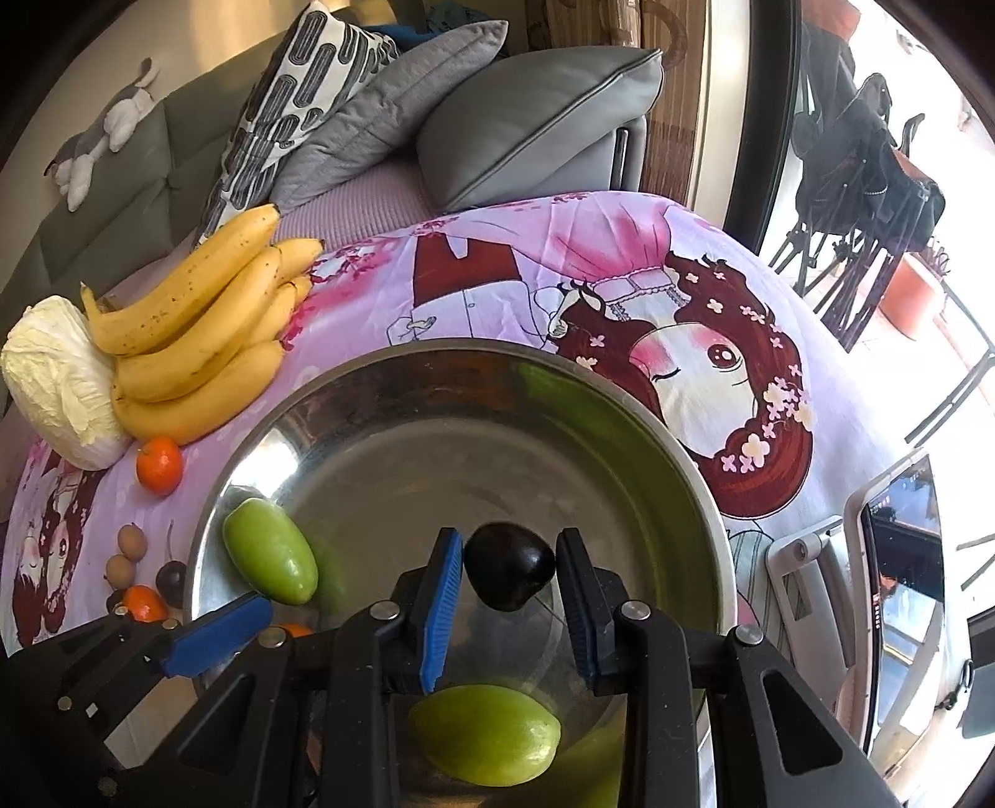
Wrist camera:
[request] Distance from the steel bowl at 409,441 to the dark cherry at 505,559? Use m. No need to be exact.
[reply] 0.10
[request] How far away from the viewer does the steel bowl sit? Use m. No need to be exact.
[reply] 0.19
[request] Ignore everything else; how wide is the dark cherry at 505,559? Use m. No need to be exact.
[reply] 0.03
